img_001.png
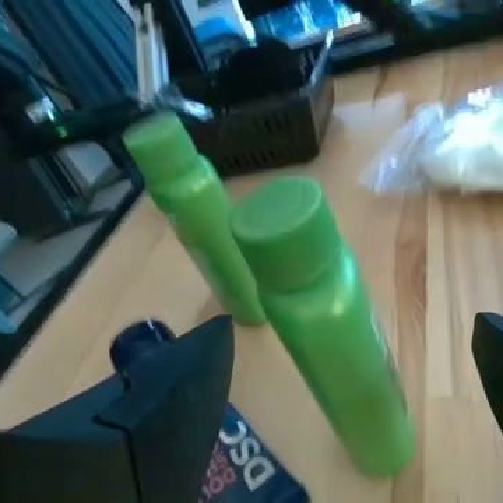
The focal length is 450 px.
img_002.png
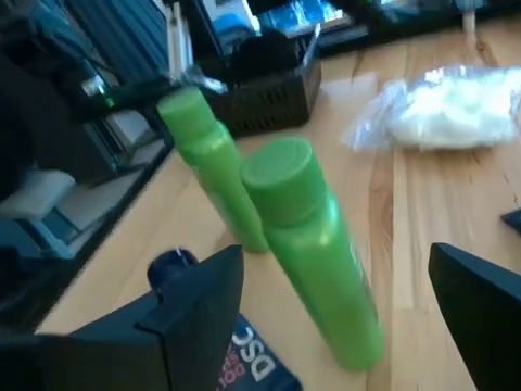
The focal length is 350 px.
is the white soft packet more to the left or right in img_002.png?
right
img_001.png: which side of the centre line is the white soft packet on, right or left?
right
